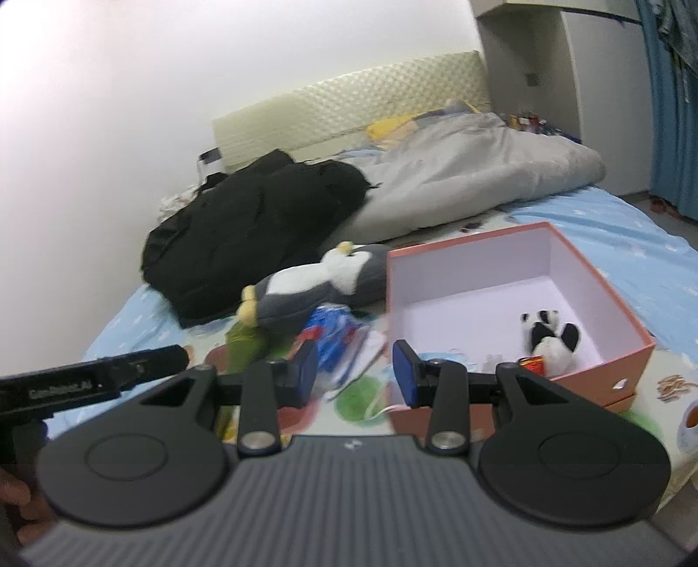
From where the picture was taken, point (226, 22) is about 1619 millimeters away.
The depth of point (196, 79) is 1815 millimeters.
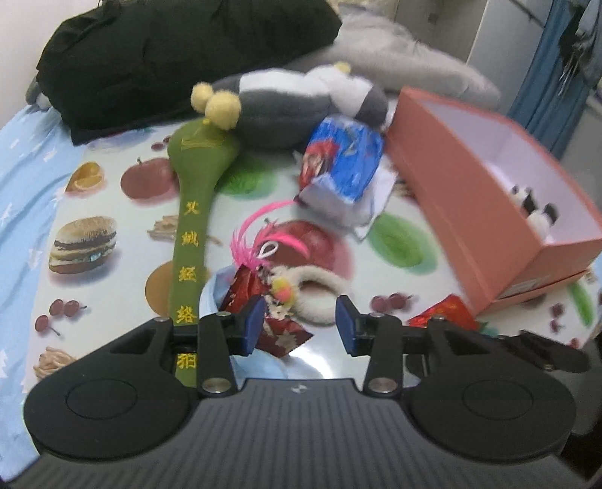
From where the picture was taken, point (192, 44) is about 396 millimeters away.
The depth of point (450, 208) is 313 millimeters.
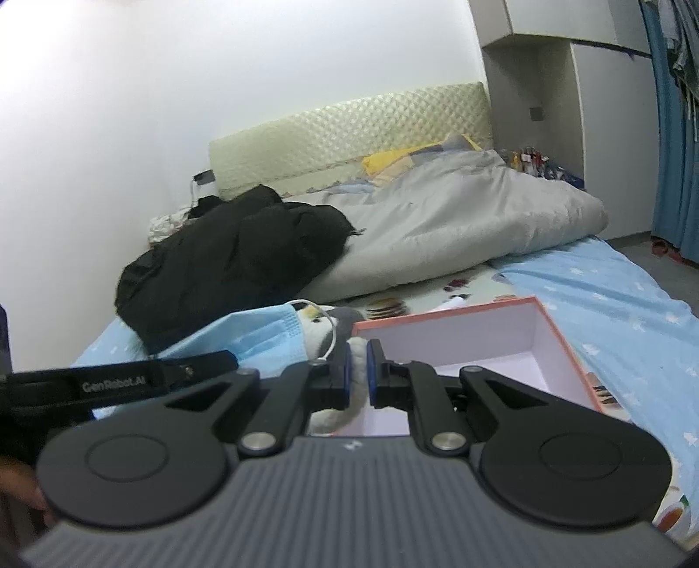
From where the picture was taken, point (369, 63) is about 1740 millimeters away.
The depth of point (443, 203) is 961 millimeters.
